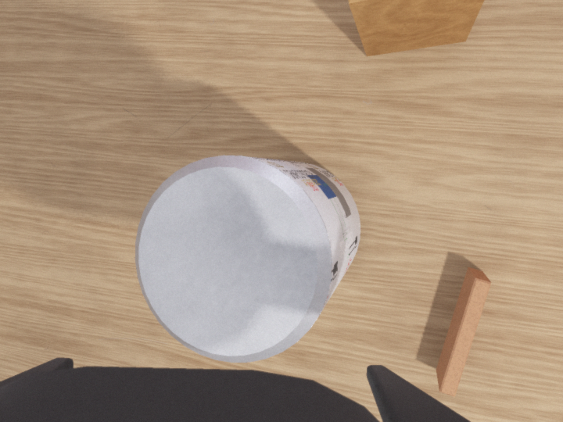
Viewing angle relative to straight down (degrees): 16
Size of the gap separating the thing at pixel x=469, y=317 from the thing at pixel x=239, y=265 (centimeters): 5.7
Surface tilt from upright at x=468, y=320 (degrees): 89
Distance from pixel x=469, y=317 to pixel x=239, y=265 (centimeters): 12.3
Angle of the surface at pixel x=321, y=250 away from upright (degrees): 45
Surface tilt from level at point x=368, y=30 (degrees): 90
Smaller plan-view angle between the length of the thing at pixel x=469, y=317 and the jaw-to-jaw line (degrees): 77
